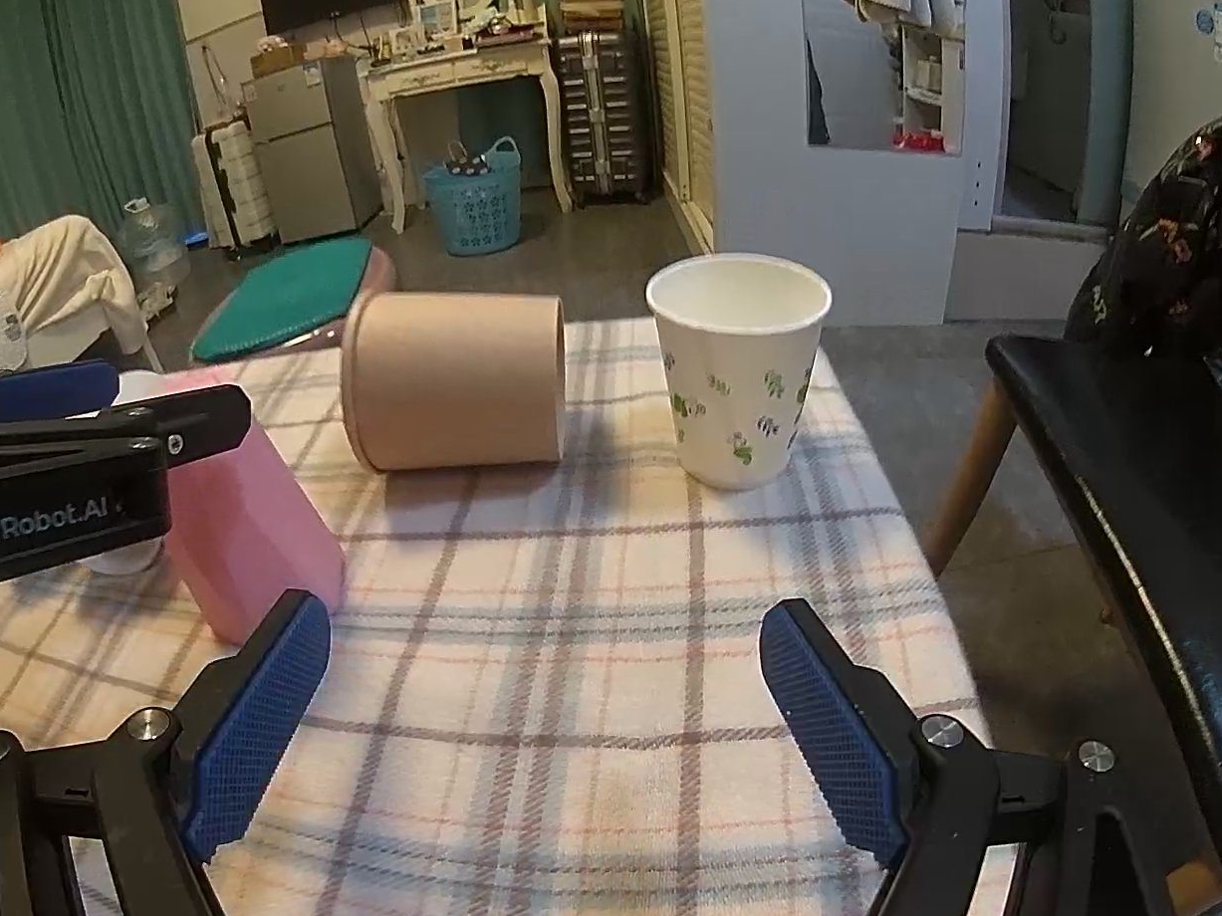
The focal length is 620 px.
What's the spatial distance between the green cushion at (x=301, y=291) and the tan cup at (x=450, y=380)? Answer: Approx. 509 millimetres
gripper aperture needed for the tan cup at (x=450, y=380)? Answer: Approx. 90 millimetres
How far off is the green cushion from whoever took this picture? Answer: Approx. 664 millimetres
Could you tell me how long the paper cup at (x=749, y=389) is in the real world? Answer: Approx. 96 millimetres
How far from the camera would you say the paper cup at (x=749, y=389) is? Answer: Approx. 218 millimetres
